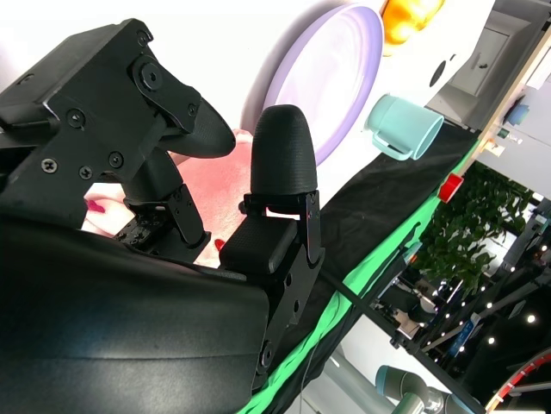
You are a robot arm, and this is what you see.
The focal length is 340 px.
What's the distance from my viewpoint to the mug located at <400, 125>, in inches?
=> Close to 20.1 in.
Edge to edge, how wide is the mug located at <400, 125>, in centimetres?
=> Something like 10.6 cm.
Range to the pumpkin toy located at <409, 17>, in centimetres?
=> Looks like 37.3 cm.
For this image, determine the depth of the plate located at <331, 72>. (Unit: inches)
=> The camera is 14.4 in from the plate located at <331, 72>.
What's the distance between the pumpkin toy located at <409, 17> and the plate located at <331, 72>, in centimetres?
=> 10.9 cm
